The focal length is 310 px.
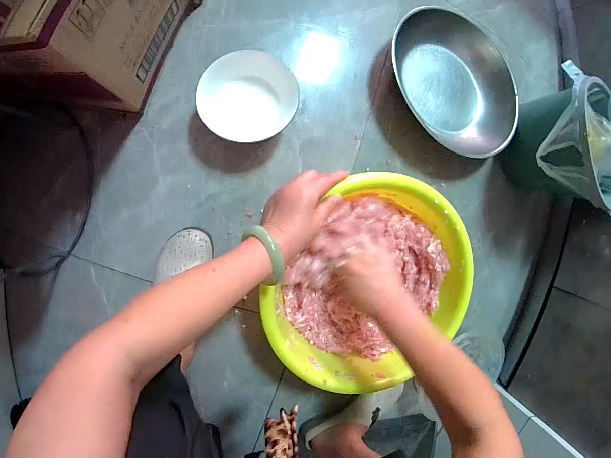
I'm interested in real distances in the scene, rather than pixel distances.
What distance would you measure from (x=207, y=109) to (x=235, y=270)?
257 millimetres

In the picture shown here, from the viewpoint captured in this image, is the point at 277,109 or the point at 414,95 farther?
the point at 414,95

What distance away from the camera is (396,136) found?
55.3cm

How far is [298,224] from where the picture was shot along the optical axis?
35.9 cm

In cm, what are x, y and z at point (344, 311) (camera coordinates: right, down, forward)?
(6.6, 13.5, 49.6)

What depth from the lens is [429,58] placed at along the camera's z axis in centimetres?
53.8

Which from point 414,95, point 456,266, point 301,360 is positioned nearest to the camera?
point 301,360

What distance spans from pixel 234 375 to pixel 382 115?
1.873 ft

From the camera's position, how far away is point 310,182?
375 mm

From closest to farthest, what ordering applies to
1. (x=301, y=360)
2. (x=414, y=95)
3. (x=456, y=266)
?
1. (x=301, y=360)
2. (x=456, y=266)
3. (x=414, y=95)

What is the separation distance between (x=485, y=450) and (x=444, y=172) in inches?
19.94

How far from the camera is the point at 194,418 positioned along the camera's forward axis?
260 mm

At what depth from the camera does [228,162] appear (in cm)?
49.8

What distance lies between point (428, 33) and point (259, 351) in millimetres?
710

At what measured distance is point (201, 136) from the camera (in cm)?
48.8

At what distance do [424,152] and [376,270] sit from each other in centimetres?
28.7

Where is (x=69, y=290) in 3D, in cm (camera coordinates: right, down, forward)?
(-44.8, 10.8, 45.4)

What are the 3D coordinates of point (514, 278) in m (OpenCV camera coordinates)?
(0.536, 0.116, 0.653)

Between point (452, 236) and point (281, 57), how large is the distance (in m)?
0.424

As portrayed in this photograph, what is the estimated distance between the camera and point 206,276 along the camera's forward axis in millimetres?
274

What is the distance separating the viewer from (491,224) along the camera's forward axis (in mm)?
620
